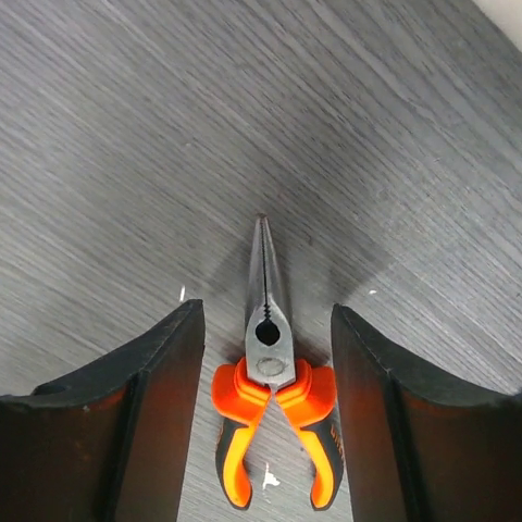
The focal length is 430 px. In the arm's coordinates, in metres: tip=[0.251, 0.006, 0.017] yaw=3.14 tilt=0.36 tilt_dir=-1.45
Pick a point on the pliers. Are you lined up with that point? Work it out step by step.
Pliers: at (244, 386)
Going straight down, the gripper lands at: (265, 311)
Offset right in the image: about -0.007 m
Offset up in the image: about -0.026 m
Image right, in the arm's axes = (cos(yaw), sin(yaw)) = (cos(3.14), sin(3.14)) = (-1.000, 0.002)
Image up, in the arm's axes = (-sin(yaw), cos(yaw)) = (-0.002, -1.000)
Move = offset right * image right + offset up * image up = -0.007 * (-1.000, 0.002) + (-0.026) * (-0.002, -1.000) = (0.007, 0.026) m
New position = tip + move = (0.251, 0.006) + (0.007, 0.026) = (0.258, 0.032) m
Distance to move = sqrt(0.007^2 + 0.026^2) = 0.027 m
Lined up (within 0.02 m)? 0.027 >= 0.02, so no
